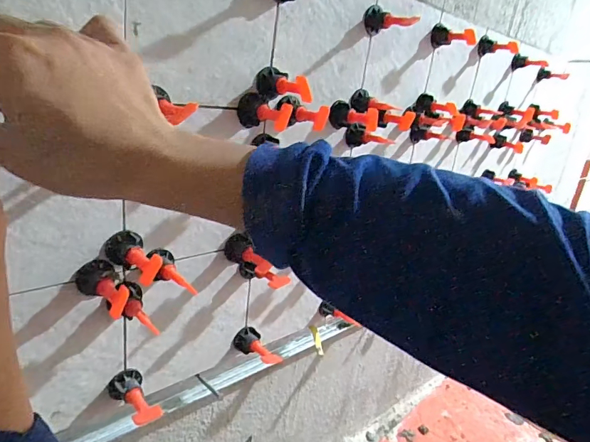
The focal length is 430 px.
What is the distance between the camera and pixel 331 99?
50.3 cm

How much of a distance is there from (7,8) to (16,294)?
0.206m

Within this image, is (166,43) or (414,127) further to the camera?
(414,127)

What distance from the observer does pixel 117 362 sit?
41.7cm

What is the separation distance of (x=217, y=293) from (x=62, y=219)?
0.617ft

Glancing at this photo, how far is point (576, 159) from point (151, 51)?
141.2 centimetres

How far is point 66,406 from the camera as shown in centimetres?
39.3

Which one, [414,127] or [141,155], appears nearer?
[141,155]

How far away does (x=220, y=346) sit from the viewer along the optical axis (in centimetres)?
50.4

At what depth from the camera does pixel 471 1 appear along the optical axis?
0.696m

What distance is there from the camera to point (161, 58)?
357 millimetres

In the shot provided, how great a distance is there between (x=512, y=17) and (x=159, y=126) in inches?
32.26

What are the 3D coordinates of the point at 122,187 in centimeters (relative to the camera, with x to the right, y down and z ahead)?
(-8.9, -1.7, 22.1)

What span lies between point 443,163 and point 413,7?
295 millimetres

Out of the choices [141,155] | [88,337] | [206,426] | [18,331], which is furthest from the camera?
[206,426]

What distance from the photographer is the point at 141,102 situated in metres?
0.239

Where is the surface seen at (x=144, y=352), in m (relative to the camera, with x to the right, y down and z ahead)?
(-0.153, 0.133, 0.433)

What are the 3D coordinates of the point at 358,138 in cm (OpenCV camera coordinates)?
(8.2, -10.7, 55.5)

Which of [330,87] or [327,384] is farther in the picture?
[327,384]

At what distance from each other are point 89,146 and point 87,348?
0.251 m

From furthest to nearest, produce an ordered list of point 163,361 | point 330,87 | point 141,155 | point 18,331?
1. point 330,87
2. point 163,361
3. point 18,331
4. point 141,155

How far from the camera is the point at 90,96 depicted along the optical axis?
8.30 inches

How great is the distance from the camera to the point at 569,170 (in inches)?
53.23
